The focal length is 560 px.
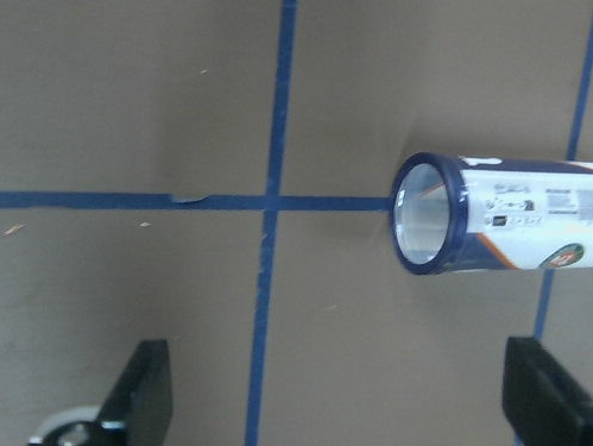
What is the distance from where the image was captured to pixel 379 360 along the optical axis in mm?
414

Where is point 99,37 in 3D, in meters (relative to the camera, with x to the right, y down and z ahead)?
(-0.109, -0.103, 0.306)

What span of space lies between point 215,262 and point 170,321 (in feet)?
0.155

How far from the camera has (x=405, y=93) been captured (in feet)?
1.224

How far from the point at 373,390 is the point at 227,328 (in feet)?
0.418

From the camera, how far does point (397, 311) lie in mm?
409

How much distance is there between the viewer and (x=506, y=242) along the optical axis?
13.15 inches

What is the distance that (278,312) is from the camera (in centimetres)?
37.8

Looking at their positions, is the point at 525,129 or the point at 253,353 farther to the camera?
the point at 525,129

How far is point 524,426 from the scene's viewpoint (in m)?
0.132

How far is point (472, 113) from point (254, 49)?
16.3 cm

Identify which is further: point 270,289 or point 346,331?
point 346,331

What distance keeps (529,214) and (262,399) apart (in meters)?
0.215

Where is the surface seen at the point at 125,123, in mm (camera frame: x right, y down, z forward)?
(-99, -58, 320)

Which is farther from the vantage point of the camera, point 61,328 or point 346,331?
point 346,331

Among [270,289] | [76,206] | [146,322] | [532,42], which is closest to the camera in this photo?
[76,206]

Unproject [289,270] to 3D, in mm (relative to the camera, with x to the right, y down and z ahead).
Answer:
(-5, 32, 374)

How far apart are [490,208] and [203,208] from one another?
17.2 cm

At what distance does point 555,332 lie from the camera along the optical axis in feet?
1.527

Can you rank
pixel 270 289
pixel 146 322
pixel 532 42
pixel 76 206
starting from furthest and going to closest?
1. pixel 532 42
2. pixel 270 289
3. pixel 146 322
4. pixel 76 206

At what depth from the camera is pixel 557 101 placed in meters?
0.415

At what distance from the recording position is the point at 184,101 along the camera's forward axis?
0.328 metres

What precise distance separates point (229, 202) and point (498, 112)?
0.205m
